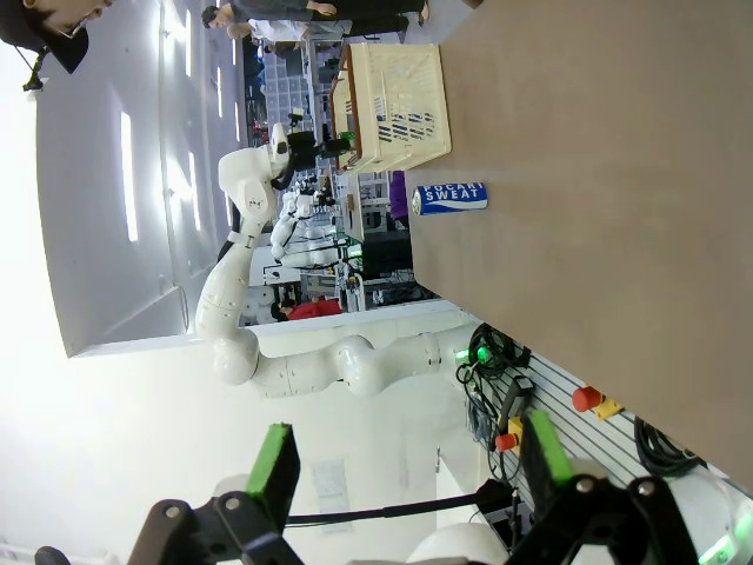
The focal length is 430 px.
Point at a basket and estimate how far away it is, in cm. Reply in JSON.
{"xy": [394, 108], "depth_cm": 83.0}
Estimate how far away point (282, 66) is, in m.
6.82
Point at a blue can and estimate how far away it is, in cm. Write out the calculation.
Location: (450, 198)
Opposite edges: (411, 201), (488, 195)
Apparent size = sqrt((488 - 411)^2 + (201 - 195)^2) = 77 px
True size: about 14.1 cm
Distance from the camera = focal length * true size / apparent size = 430 * 14.1 / 77 = 78.7 cm
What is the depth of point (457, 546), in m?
0.40
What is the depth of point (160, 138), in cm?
360.8
